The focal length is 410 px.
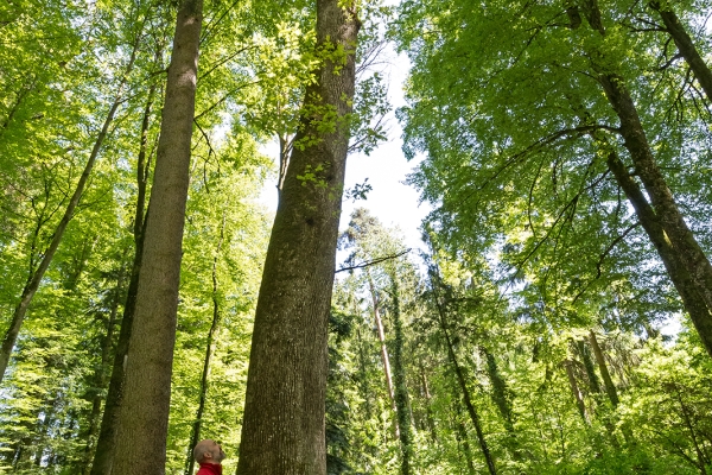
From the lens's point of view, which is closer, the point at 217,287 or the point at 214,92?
the point at 214,92

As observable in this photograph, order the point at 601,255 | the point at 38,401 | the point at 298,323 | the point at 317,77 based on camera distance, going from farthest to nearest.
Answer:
the point at 38,401 > the point at 601,255 > the point at 317,77 > the point at 298,323

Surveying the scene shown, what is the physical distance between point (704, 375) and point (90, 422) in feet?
57.4

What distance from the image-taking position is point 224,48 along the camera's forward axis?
8516 millimetres

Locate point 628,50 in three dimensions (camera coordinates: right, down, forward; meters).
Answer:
(3.50, -2.40, 5.25)

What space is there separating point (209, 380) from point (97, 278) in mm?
6281

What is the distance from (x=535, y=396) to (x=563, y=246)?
7.54 m

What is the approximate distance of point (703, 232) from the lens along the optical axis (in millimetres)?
8367

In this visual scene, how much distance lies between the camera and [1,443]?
14000mm

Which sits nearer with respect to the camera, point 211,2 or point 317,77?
point 317,77

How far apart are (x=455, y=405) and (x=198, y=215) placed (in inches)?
462

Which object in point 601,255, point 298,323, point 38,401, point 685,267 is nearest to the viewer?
point 298,323

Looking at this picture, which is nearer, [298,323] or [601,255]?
[298,323]

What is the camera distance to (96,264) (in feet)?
55.2

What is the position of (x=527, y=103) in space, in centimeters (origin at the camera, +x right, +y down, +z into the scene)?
(251, -196, 599)

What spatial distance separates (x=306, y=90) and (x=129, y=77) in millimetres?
6433

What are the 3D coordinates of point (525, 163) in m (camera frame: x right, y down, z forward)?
(3.07, -1.35, 7.43)

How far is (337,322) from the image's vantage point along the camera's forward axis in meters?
14.0

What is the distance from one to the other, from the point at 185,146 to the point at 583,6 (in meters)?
5.82

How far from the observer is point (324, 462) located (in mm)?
2445

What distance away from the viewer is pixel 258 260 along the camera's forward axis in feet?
55.9

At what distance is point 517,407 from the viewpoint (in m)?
14.7

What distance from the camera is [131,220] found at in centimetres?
1267
